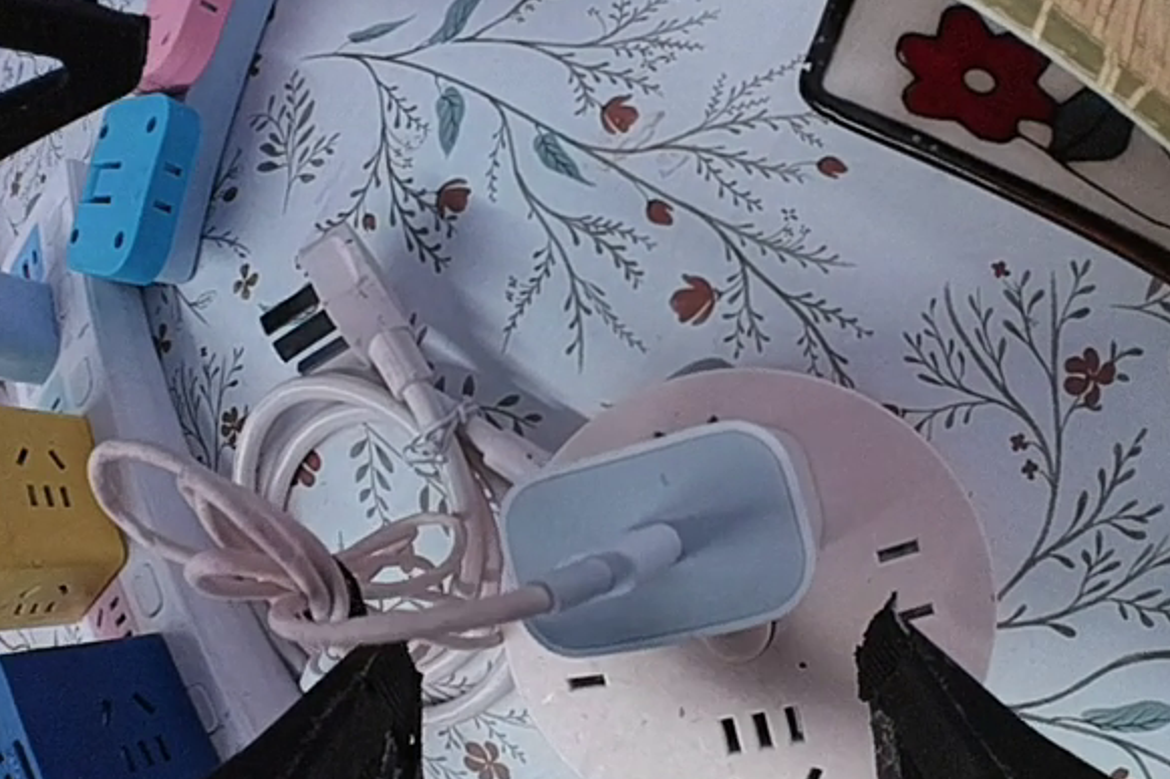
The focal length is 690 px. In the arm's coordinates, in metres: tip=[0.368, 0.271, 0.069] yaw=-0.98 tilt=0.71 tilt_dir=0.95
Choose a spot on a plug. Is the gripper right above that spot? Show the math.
Plug: pixel (131, 206)
Where the gripper would land: (638, 664)
Error right in the picture ≈ -0.173 m
Error up in the picture ≈ 0.108 m
Picture right, in the arm's axes = (cos(yaw), sin(yaw)) = (cos(-0.98), sin(-0.98)) = (0.557, -0.830)
Picture up, in the arm's axes = (-sin(yaw), cos(yaw)) = (0.830, 0.557)
Move = error right × picture right + error up × picture up = -0.173 × (0.557, -0.830) + 0.108 × (0.830, 0.557) = (-0.007, 0.204) m
Target = tip + move = (0.368, 0.271) + (-0.007, 0.204) = (0.361, 0.475) m
Distance to move = √((-0.007)² + 0.204²) = 0.204 m
Lined up (within 0.02 m)? 0.204 ≥ 0.02, so no
